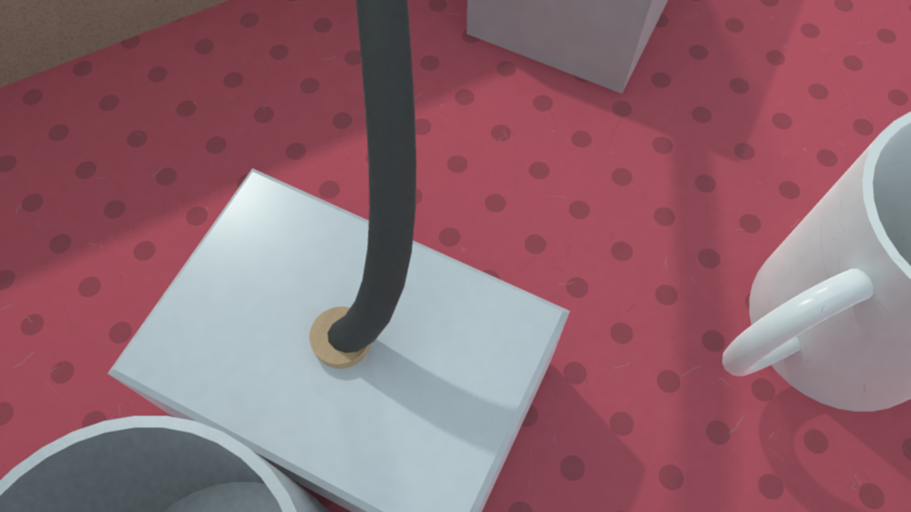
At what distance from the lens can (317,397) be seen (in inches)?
9.25

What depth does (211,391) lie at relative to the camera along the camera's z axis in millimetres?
236

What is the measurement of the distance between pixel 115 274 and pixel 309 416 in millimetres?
136

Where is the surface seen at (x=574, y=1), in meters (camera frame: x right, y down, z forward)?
(0.050, -0.107, 0.318)

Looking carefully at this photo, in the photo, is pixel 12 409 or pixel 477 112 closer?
pixel 12 409

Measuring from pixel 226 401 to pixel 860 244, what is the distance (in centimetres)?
19.8

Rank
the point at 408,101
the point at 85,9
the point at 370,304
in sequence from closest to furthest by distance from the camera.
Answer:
the point at 408,101 → the point at 370,304 → the point at 85,9

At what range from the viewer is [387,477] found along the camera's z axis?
0.23m

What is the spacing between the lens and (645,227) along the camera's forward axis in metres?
0.33

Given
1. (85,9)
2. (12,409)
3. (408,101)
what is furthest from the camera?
(85,9)

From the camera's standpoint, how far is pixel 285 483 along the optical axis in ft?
0.64

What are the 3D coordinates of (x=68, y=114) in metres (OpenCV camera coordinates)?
(-0.180, -0.066, 0.351)

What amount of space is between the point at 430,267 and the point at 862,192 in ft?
0.44

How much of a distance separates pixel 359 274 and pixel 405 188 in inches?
2.78

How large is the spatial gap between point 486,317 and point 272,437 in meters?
0.08

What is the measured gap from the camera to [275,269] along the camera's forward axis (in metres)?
0.25

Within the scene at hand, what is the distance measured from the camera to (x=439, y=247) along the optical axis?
0.32m

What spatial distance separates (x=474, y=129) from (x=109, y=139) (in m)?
0.17

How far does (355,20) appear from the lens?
1.229 ft

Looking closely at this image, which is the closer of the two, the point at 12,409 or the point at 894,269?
the point at 894,269

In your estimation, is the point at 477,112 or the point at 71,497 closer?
the point at 71,497

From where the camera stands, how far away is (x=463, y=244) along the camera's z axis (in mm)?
323

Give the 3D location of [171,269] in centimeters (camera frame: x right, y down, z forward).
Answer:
(-12.0, 0.6, 31.8)
